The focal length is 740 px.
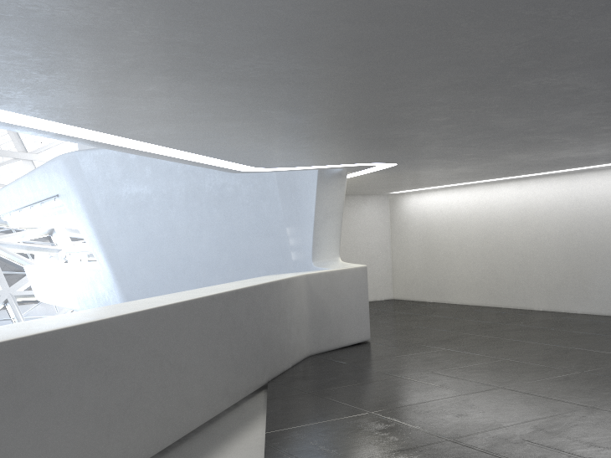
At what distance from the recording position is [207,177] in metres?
22.5

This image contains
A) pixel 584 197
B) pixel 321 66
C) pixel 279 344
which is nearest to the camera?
pixel 321 66

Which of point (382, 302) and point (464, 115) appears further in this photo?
point (382, 302)

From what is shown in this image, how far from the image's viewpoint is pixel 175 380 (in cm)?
921

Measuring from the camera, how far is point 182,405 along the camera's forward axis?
30.7 ft

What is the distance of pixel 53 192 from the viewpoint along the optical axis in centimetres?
2951

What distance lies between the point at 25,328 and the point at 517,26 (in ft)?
16.9

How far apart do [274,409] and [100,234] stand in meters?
16.6

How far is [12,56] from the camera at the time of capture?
560 centimetres

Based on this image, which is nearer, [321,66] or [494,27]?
[494,27]

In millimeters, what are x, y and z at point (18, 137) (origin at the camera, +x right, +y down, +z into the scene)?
(-20109, -6395, 53757)

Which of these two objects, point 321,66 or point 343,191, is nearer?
point 321,66

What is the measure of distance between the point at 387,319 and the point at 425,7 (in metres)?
16.4

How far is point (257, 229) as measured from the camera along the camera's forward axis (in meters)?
21.5

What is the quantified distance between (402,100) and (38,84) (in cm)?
382

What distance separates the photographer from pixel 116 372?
7.91m

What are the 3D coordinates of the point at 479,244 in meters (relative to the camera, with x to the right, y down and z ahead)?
(5.47, 0.50, 23.09)

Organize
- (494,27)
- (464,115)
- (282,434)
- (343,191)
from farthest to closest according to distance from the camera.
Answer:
(343,191), (464,115), (282,434), (494,27)

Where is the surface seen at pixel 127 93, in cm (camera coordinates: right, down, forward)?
(-164, -125, 703)

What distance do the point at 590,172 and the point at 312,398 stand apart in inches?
464

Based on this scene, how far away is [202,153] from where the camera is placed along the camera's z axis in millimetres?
11441

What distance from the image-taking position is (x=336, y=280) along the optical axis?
1584 centimetres

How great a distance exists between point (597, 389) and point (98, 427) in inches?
273
